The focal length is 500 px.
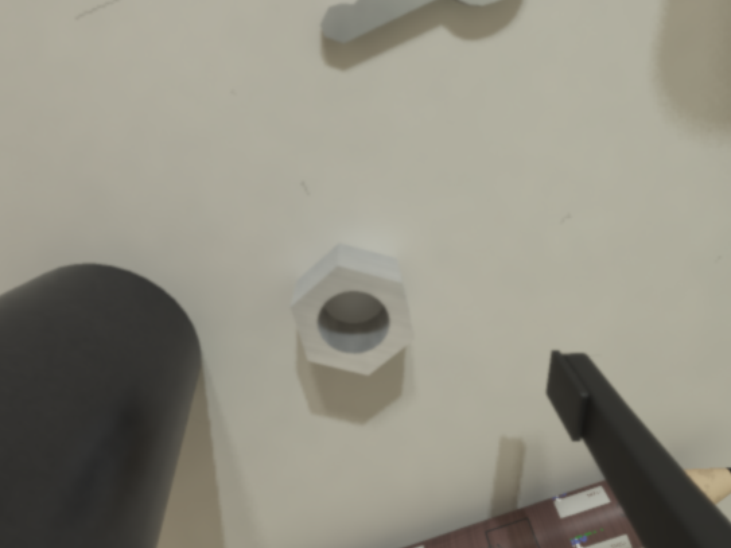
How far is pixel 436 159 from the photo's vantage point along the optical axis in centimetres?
11.2

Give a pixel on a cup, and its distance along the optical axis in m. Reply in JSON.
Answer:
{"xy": [31, 443], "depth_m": 0.069}

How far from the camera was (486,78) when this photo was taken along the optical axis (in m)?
0.105

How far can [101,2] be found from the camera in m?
0.097

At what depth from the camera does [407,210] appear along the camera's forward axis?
0.385ft

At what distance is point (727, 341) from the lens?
0.444 feet

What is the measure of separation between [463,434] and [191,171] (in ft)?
0.338

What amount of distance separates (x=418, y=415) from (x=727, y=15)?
119 millimetres

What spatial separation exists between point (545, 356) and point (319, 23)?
0.329 feet

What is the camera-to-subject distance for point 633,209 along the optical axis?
11.9 centimetres

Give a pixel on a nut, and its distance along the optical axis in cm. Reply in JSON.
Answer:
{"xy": [345, 337], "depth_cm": 12.4}

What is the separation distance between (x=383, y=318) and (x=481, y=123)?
2.03 inches

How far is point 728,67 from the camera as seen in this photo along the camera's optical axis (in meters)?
0.105

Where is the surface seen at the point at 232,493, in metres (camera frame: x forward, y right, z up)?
(0.155, -0.040, -0.066)

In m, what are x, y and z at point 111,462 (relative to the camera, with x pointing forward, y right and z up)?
(0.078, -0.039, -0.029)

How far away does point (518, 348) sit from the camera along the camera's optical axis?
135 millimetres
